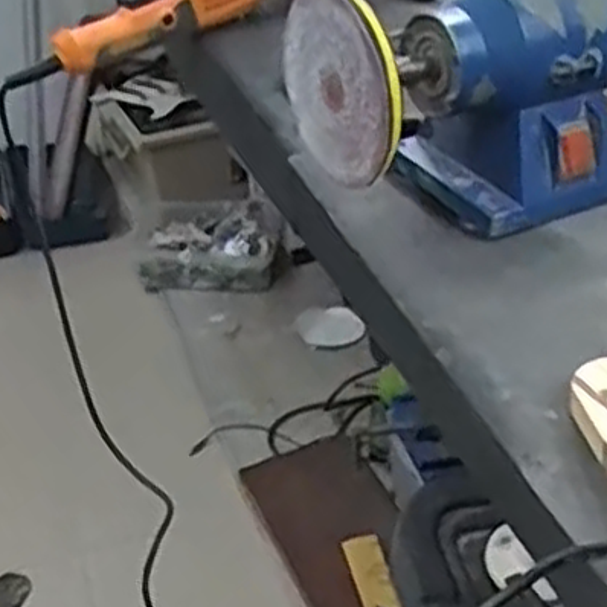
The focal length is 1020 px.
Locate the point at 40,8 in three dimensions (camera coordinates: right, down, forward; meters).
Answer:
(-0.573, -0.644, 2.262)

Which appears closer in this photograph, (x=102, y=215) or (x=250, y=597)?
(x=250, y=597)

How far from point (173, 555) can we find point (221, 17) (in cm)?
77.1

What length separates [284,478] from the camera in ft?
4.93

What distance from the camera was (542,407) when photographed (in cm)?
52.3

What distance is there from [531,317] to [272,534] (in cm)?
95.0

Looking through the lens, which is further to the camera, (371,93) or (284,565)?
(284,565)

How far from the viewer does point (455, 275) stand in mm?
625

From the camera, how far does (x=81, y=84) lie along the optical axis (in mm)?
2191

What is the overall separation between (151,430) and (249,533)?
0.831ft

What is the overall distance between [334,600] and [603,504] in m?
1.02

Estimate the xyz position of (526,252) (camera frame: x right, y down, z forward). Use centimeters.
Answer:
(14.3, -3.3, 65.1)

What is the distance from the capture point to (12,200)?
224.3 cm

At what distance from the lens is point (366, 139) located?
59.4 centimetres

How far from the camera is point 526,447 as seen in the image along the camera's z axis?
1.633 ft

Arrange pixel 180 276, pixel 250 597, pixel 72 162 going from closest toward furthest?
pixel 250 597, pixel 180 276, pixel 72 162

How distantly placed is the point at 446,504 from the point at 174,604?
0.63m

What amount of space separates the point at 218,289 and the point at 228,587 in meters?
0.68

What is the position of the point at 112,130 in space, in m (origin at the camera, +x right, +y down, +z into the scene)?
(-0.425, -0.386, 2.303)

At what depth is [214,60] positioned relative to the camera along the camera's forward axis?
3.517 ft

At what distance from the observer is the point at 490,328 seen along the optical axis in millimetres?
578

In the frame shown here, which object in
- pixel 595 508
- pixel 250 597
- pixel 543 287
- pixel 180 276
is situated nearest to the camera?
pixel 595 508
